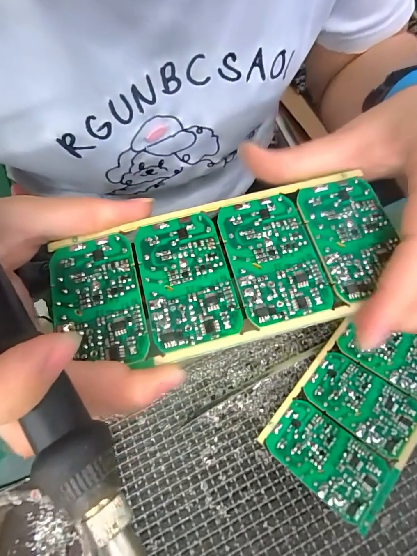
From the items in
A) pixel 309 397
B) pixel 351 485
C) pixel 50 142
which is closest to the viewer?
pixel 351 485

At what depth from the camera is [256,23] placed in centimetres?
22.2

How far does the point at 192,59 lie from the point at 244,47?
0.125ft

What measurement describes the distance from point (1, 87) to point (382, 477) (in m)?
0.31

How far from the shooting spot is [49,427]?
0.10m

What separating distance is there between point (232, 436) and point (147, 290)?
5.28 inches

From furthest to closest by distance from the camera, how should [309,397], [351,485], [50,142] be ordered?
[50,142] > [309,397] > [351,485]

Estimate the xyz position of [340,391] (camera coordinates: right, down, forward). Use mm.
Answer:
(83, 72, 205)

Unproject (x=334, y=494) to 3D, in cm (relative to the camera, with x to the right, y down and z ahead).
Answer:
(6.8, 11.7, 17.6)

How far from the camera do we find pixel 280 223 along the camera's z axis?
0.499ft

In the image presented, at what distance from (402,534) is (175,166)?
0.30m

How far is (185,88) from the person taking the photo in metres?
0.25

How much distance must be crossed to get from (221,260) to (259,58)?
0.18 metres

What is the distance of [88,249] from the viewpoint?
15.1 cm

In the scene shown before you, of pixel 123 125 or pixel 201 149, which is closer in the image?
pixel 123 125

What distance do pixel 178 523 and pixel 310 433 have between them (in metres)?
0.10

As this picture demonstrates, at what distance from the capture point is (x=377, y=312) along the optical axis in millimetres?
127

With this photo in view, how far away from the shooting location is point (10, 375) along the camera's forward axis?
3.28 inches

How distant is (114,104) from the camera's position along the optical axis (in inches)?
8.83

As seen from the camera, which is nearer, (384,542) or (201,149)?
(384,542)

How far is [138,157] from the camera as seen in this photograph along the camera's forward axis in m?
0.27

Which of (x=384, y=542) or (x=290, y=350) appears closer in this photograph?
(x=384, y=542)

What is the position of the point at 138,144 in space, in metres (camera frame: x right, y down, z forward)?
(-0.056, -0.106, 0.257)
